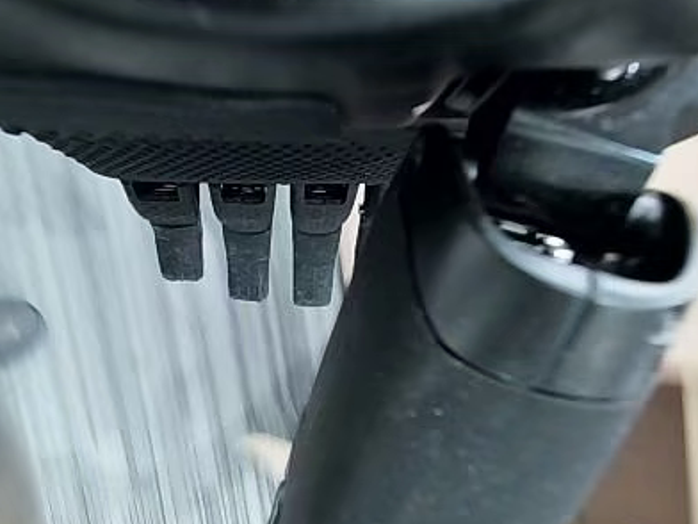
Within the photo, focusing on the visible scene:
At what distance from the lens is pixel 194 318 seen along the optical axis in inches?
25.36

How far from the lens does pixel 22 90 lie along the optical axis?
5.9 centimetres

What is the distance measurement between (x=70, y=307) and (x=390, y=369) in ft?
1.882

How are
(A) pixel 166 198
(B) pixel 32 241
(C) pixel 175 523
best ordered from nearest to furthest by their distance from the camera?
(A) pixel 166 198
(B) pixel 32 241
(C) pixel 175 523

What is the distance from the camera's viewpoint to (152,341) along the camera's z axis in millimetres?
610

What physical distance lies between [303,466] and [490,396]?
29mm

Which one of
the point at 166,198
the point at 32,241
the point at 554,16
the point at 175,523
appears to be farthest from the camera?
the point at 175,523

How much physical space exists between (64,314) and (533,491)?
577mm

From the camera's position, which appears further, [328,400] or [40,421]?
[40,421]

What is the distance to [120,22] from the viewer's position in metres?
0.052

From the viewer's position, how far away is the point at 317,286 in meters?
0.175

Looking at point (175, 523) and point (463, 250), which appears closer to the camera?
point (463, 250)

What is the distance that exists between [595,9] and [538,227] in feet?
0.076

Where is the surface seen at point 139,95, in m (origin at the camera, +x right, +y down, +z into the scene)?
(-0.024, -0.019, 0.061)

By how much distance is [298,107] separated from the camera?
6.3cm

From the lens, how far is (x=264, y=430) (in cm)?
72.0

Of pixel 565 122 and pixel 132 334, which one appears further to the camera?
pixel 132 334

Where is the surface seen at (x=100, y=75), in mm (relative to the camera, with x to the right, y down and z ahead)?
(-28, -21, 58)

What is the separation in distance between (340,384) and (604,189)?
0.122 feet

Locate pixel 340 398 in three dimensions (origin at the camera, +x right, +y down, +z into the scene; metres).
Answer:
(-0.001, 0.017, 0.067)

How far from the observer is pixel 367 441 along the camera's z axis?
0.214 feet

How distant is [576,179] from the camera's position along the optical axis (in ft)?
0.204

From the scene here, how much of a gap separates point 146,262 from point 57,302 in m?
0.104
